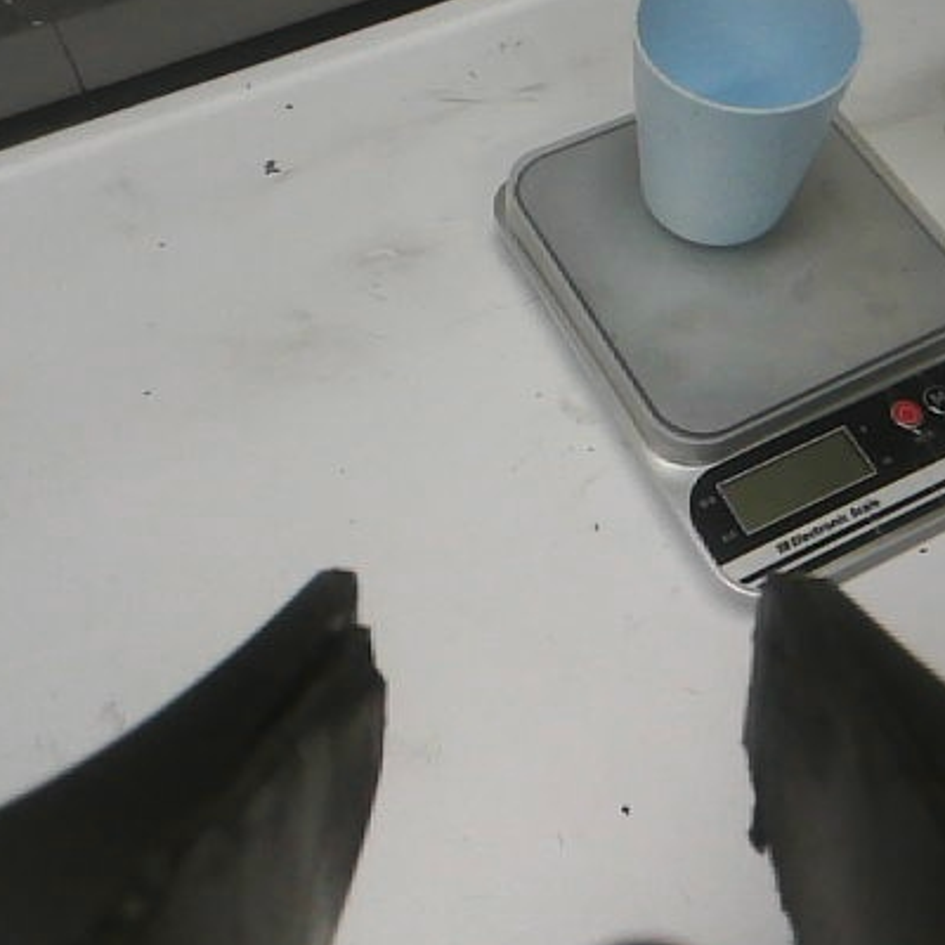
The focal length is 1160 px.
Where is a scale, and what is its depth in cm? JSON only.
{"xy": [820, 395], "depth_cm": 40.7}
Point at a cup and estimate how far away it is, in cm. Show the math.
Position in the image: (747, 38)
Edges: (633, 54), (824, 135)
Size in the image = √((824 - 633)² + (135 - 54)²) = 207 px
Actual size ≈ 6.8 cm
Depth = focal length × actual size / size in the image = 1160 × 6.8 / 207 = 38.1 cm
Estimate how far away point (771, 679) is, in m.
0.118
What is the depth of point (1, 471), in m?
0.417
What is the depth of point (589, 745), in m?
0.373
